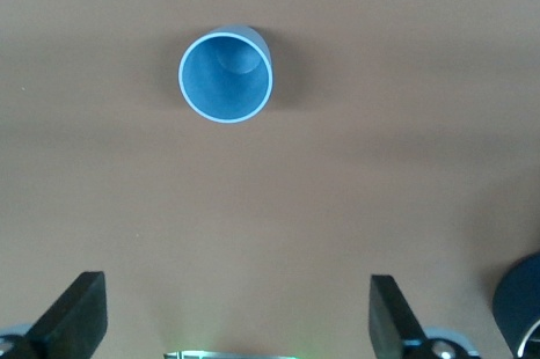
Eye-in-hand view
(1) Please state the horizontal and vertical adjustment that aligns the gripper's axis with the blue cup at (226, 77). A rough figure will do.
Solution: left: 3 cm, up: 7 cm
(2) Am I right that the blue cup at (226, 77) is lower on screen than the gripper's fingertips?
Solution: no
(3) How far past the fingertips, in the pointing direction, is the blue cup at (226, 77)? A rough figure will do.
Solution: about 32 cm
